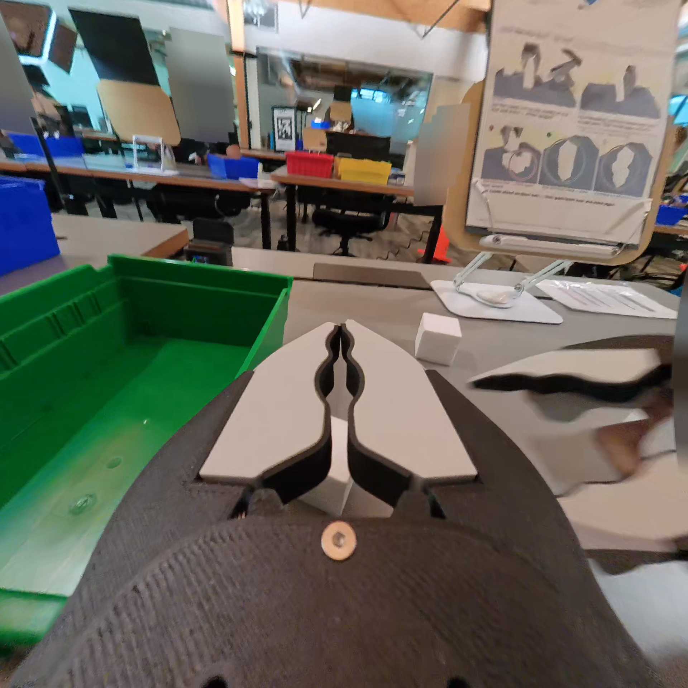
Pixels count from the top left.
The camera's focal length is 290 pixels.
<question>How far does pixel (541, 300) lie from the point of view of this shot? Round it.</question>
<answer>63 cm</answer>
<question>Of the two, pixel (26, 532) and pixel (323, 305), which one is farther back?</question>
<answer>pixel (323, 305)</answer>
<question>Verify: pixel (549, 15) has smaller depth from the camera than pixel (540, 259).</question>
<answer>yep</answer>
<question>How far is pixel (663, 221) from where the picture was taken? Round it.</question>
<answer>192 cm</answer>
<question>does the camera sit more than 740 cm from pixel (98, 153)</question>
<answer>nope</answer>
